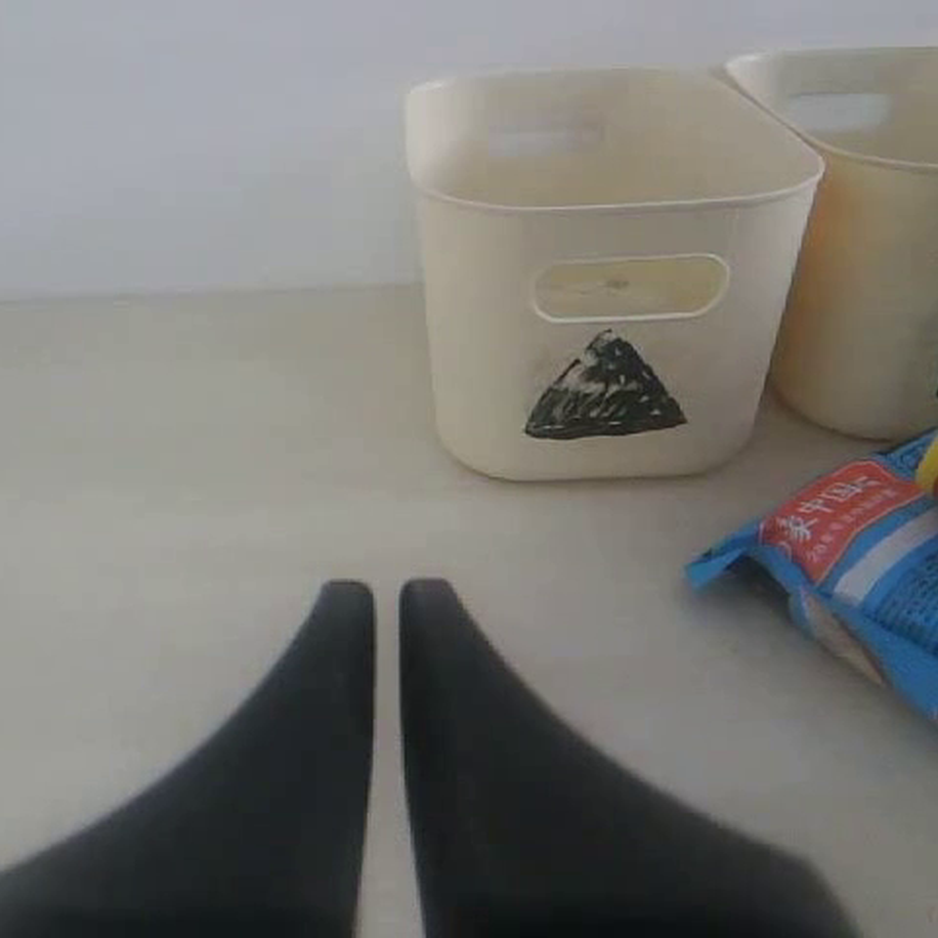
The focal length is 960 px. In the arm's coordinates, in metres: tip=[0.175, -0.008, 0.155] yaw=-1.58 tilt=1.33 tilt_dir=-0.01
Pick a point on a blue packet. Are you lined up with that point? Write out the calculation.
Blue packet: at (884, 589)
Where the gripper would land if lowered straight down: below the picture
Offset right in the picture ≈ 0.157 m
Offset up in the picture ≈ 0.149 m
Picture right, in the arm's axes = (cos(yaw), sin(yaw)) = (cos(-1.58), sin(-1.58)) = (-0.009, -1.000)
Picture up, in the arm's axes = (-sin(yaw), cos(yaw)) = (1.000, -0.009)
Move = offset right * picture right + offset up * picture up = 0.157 * (-0.009, -1.000) + 0.149 * (1.000, -0.009) = (0.148, -0.158) m
New position = tip + move = (0.175, -0.008) + (0.148, -0.158) = (0.323, -0.166) m
Length of the move = sqrt(0.148^2 + (-0.158)^2) = 0.216 m
Lined up (within 0.02 m)? 0.216 >= 0.02, so no
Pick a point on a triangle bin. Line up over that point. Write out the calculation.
Triangle bin: at (475, 333)
Where the gripper would land if lowered straight down: below the picture
Offset right in the picture ≈ 0.034 m
Offset up in the picture ≈ 0.287 m
Picture right, in the arm's axes = (cos(yaw), sin(yaw)) = (cos(-1.58), sin(-1.58)) = (-0.009, -1.000)
Picture up, in the arm's axes = (-sin(yaw), cos(yaw)) = (1.000, -0.009)
Move = offset right * picture right + offset up * picture up = 0.034 * (-0.009, -1.000) + 0.287 * (1.000, -0.009) = (0.287, -0.037) m
New position = tip + move = (0.175, -0.008) + (0.287, -0.037) = (0.462, -0.045) m
Length of the move = sqrt(0.287^2 + (-0.037)^2) = 0.289 m
Lined up before the move (within 0.02 m)? 0.289 >= 0.02, so no
